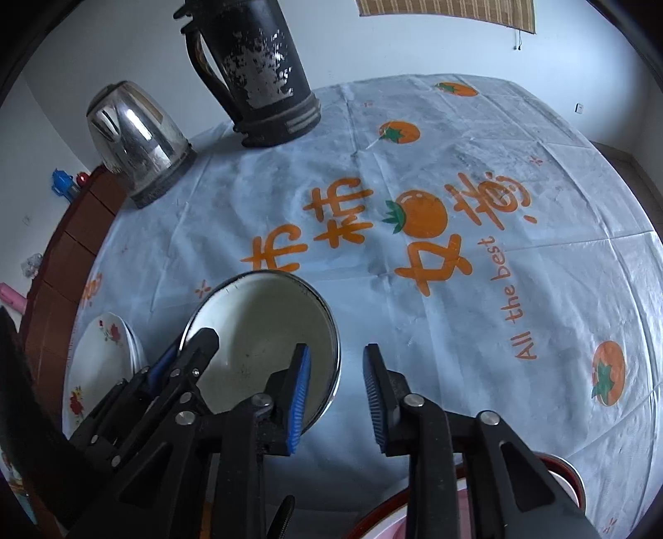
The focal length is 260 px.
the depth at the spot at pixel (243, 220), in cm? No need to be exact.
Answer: about 25 centimetres
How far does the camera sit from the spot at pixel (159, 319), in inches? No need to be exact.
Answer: about 9 inches
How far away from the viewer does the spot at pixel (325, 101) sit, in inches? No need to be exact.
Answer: about 15 inches
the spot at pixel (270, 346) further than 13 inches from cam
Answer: no
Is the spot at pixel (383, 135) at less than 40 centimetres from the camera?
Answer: yes
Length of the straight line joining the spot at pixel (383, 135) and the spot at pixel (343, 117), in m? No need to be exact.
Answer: about 0.09 metres
